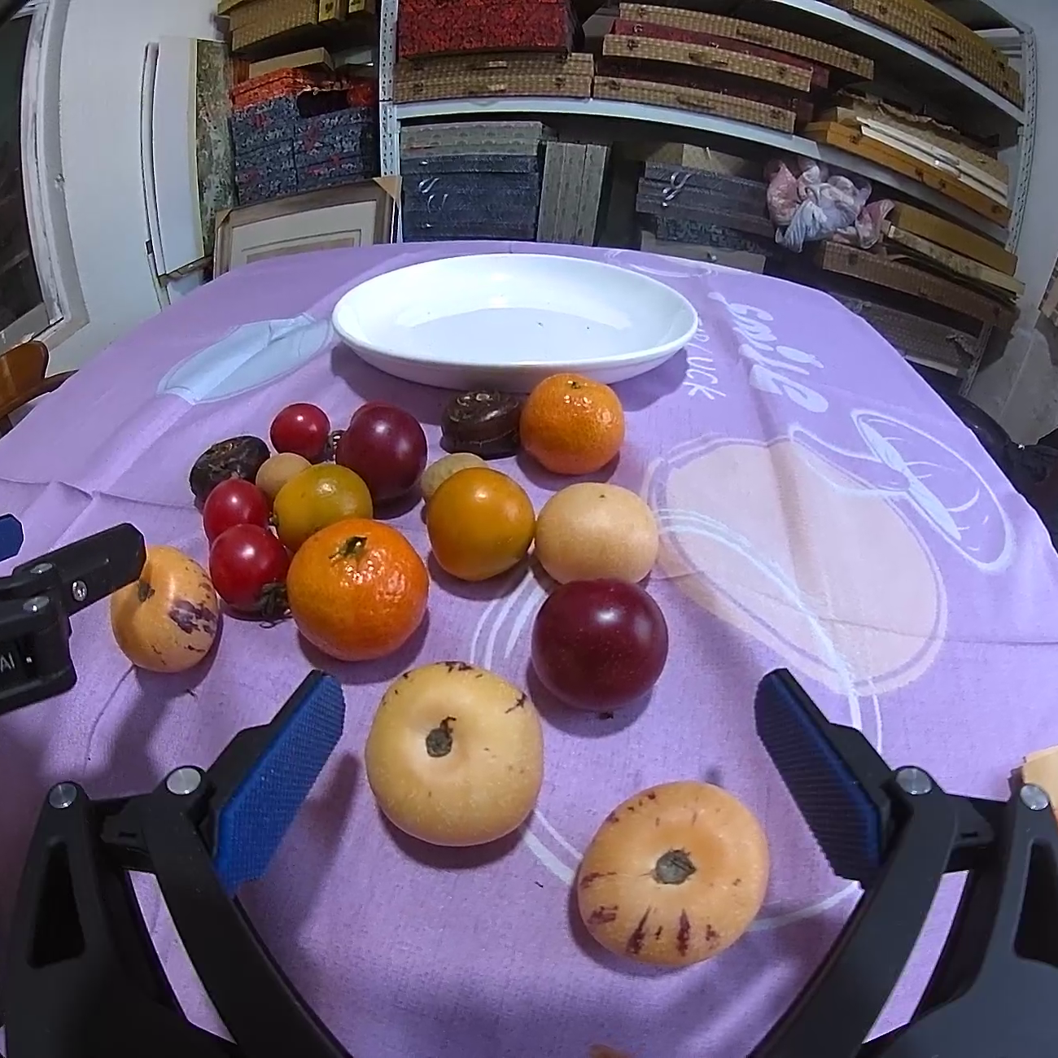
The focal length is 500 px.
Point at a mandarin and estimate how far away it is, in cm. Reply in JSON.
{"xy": [571, 420], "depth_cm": 20.6}
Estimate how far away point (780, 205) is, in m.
0.97
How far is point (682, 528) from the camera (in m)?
0.19
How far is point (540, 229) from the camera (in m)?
1.20
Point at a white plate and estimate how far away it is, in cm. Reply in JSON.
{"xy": [499, 321], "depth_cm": 35.7}
